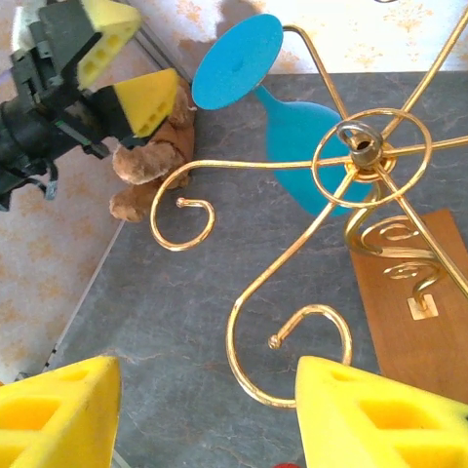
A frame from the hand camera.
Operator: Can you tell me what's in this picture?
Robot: A gold metal stand with curling arms rises over a dark grey surface, with a blue object, a brown board, a fuzzy brown item and yellow-tipped grippers around it.
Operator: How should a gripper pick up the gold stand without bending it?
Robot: Grip it gently by the central post rather than by the thin curled arms.
Operator: lateral delta fingertips to the free curl @ (x=311, y=341)
Tell me briefly.
Robot: Best guess: 132 millimetres right.
Operator: Robot, how far forward along the tool axis is the free curl @ (x=311, y=341) from your fingertips? Tell me briefly.
Robot: The free curl @ (x=311, y=341): 307 millimetres.
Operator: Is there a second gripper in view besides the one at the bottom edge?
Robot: Yes, another gripper with yellow fingers is at the upper left.
